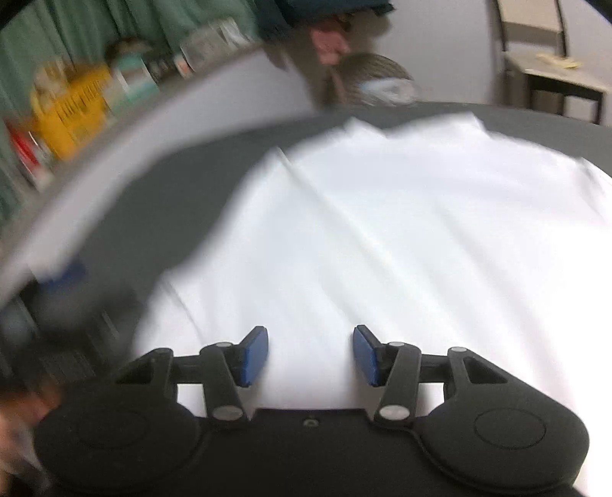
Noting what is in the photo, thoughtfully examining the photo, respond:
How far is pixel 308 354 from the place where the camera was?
17.0 centimetres

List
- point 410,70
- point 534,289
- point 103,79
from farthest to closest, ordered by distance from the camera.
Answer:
point 410,70 > point 103,79 > point 534,289

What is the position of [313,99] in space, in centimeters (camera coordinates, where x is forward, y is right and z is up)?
(135.2, 0.6, 89.7)

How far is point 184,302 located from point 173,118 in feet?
2.183

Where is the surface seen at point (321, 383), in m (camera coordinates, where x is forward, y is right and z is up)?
(0.156, 0.005, -0.068)

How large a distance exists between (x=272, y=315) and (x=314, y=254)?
5.8 cm

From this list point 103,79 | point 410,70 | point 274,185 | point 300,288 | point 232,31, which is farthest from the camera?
point 410,70

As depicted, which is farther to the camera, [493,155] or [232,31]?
[232,31]

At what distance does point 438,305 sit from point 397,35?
57.91 inches

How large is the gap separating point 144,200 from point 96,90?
0.734 m

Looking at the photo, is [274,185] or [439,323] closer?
[439,323]

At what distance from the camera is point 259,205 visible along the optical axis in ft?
0.920

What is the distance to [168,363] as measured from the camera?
0.258ft

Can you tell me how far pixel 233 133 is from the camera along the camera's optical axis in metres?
0.452

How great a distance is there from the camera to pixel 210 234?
27.9 centimetres

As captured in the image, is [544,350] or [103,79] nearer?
[544,350]

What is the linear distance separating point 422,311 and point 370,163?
168 mm

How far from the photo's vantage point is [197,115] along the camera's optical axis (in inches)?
28.38

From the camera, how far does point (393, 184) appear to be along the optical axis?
0.792 feet

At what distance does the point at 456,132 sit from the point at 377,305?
230 millimetres

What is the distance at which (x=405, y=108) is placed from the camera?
0.338 meters

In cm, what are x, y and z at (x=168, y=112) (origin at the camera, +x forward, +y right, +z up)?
(62.9, -39.3, 42.1)

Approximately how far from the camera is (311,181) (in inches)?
11.00
